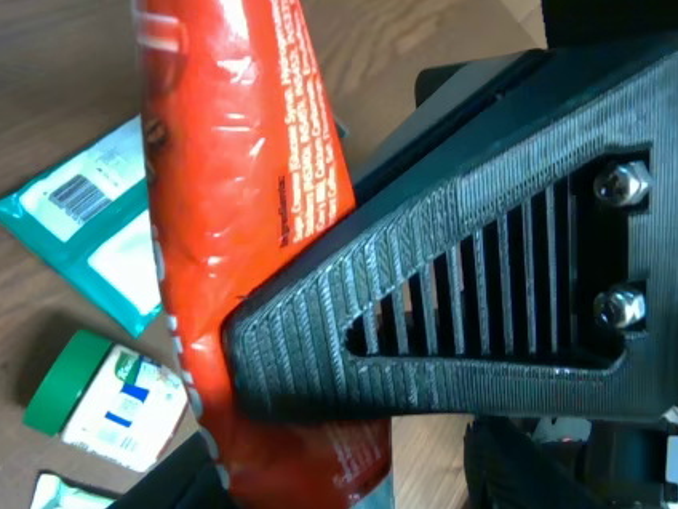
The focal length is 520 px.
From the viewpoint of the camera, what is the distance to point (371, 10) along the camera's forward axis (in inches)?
25.65

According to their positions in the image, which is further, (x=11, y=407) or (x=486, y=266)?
(x=11, y=407)

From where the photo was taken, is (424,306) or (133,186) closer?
(424,306)

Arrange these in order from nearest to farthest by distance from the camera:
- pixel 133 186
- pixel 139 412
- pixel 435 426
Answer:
pixel 139 412 → pixel 133 186 → pixel 435 426

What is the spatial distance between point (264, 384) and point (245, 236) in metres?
0.02

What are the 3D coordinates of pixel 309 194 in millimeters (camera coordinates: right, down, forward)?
(-4, -8, 66)

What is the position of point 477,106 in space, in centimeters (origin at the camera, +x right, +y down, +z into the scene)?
(2.4, -2.5, 8.7)

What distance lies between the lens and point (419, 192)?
0.221 feet

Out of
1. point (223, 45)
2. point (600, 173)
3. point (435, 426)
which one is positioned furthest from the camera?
point (435, 426)

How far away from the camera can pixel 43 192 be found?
0.40 metres

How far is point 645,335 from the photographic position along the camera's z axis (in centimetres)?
8.1

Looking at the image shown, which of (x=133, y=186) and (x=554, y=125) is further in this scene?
(x=133, y=186)

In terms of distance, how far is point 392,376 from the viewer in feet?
0.23

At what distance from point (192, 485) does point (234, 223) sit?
33 millimetres

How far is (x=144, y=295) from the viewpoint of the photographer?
40.0 centimetres

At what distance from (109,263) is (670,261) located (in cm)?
38.8

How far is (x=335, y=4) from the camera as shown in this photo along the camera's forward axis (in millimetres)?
625

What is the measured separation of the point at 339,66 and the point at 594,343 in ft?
1.84

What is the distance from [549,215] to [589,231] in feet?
0.04

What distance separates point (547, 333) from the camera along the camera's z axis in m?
0.08

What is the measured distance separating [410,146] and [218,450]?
0.06 metres

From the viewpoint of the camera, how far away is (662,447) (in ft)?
1.26

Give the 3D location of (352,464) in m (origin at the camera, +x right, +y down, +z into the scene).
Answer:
(0.002, 0.029, 0.073)
